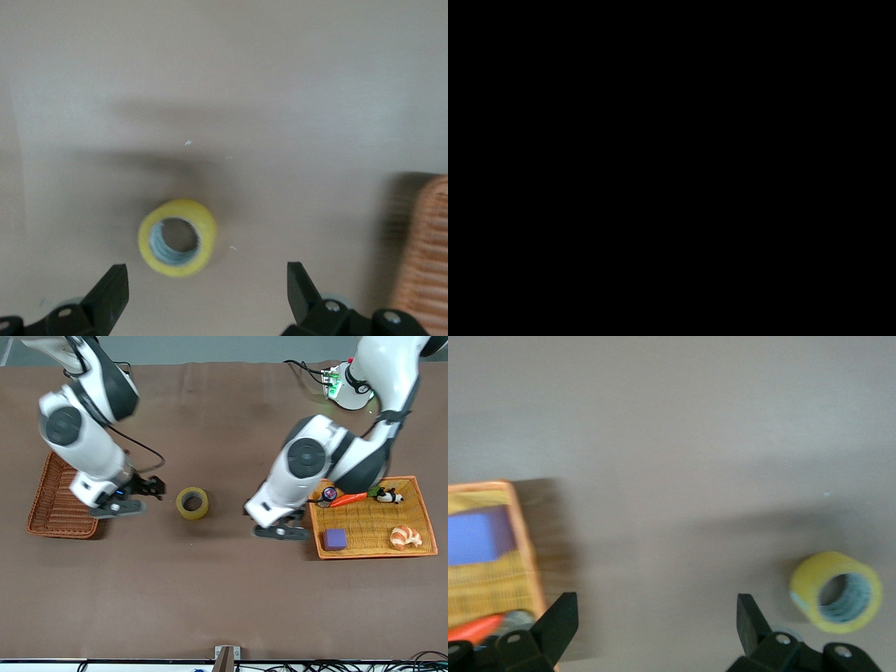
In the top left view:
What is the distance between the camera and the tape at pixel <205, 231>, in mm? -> Close to 379 mm.
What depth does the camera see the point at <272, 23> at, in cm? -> That's 37.9 cm.
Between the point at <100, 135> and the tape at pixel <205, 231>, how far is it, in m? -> Approximately 0.225 m.
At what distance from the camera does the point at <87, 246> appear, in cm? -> I'd say 45.3 cm.
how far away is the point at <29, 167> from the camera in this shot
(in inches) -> 17.6 in, roughly.
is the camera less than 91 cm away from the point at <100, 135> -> Yes.
